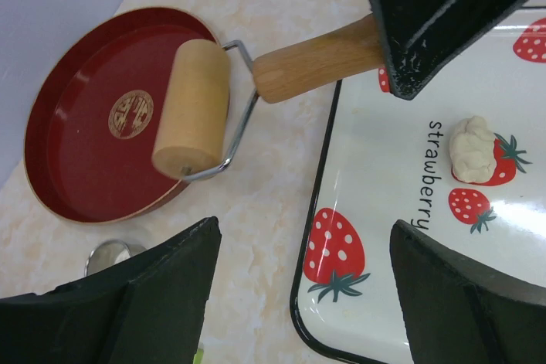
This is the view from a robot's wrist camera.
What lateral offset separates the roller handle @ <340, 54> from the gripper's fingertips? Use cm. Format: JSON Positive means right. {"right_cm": 2.0}
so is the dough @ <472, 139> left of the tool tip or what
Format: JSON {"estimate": false}
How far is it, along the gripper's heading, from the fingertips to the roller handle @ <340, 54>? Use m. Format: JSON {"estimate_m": 0.085}
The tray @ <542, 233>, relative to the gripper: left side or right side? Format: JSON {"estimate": "right"}
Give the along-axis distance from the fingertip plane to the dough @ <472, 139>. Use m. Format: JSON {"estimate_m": 0.134}
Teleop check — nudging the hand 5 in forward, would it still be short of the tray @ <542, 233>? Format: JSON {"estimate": false}
